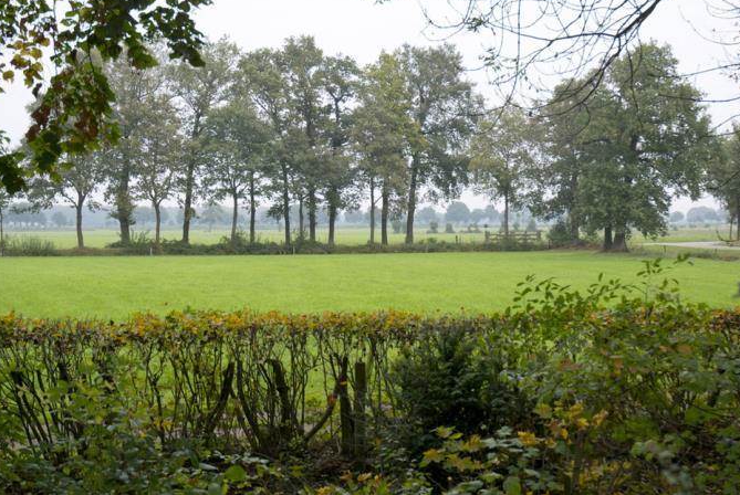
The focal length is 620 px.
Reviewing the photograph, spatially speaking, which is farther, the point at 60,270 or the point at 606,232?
the point at 606,232

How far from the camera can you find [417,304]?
53.0 feet

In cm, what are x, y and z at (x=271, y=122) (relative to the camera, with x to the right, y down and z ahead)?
(-756, -964, 4737)

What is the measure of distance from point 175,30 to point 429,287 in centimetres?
1642

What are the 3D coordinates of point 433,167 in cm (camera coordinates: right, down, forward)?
(523, -666, 5134)

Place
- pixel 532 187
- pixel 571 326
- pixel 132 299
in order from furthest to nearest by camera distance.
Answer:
pixel 532 187
pixel 132 299
pixel 571 326

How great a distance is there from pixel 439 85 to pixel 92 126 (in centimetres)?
4864

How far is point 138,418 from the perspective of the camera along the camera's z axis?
317cm

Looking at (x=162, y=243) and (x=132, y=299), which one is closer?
(x=132, y=299)

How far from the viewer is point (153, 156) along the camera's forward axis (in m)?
42.9

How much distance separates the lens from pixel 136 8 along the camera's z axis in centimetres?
359

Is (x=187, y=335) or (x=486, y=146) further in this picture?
(x=486, y=146)

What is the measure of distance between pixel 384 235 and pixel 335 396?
41.7 meters

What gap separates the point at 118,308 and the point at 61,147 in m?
12.0

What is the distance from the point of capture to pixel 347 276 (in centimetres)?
2354

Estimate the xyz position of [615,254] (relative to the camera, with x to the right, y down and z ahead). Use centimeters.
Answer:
(1523, 45, 3846)

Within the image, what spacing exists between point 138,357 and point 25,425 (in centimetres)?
97

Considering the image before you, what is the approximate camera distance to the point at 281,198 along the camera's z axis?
47.8 metres

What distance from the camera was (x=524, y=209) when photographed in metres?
51.4

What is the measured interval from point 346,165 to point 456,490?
44596 millimetres

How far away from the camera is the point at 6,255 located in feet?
125

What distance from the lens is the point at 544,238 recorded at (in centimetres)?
5002

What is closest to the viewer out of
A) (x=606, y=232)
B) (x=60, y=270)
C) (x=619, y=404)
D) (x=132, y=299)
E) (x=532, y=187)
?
(x=619, y=404)
